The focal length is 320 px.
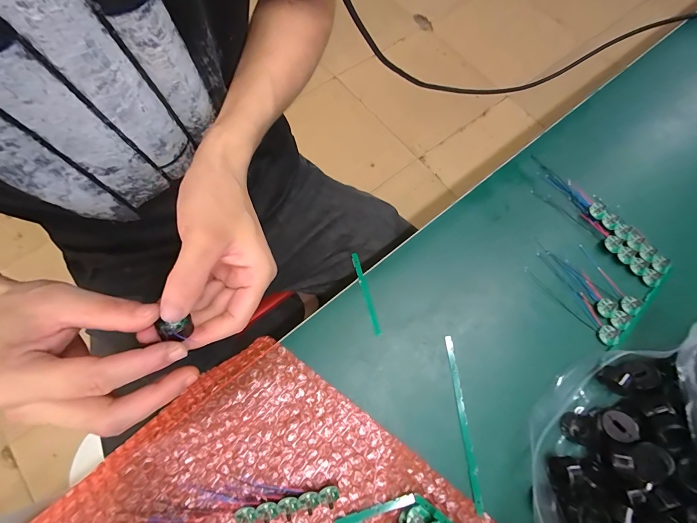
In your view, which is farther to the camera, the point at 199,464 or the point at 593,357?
the point at 593,357

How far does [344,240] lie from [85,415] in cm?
32.9

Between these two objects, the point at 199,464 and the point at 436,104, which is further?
the point at 436,104

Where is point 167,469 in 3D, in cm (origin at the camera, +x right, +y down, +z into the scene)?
(-12.6, 14.4, 22.3)

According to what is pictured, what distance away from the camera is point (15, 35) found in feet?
0.550

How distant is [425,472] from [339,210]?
323 millimetres

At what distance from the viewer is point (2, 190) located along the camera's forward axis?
0.778 ft

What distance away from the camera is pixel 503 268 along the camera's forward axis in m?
0.286

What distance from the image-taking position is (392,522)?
0.717 feet

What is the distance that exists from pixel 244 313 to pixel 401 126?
4.125 ft

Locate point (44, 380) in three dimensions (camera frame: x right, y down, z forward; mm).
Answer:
(-164, 64, 173)

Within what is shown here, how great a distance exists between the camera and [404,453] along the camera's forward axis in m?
0.230

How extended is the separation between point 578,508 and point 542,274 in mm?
168

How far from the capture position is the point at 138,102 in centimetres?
23.2

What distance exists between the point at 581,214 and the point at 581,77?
111.2 centimetres

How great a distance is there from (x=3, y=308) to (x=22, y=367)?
4.9 centimetres

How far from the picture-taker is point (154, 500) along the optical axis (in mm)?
212

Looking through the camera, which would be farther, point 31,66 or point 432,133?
point 432,133

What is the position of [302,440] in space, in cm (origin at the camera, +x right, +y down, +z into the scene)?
(-3.3, 13.0, 23.4)

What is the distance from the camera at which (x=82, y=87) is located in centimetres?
20.3

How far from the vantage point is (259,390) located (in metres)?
0.241

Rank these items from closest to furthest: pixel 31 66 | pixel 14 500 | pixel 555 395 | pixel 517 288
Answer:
pixel 31 66 < pixel 555 395 < pixel 517 288 < pixel 14 500

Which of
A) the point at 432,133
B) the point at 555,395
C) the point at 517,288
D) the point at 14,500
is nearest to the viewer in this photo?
the point at 555,395
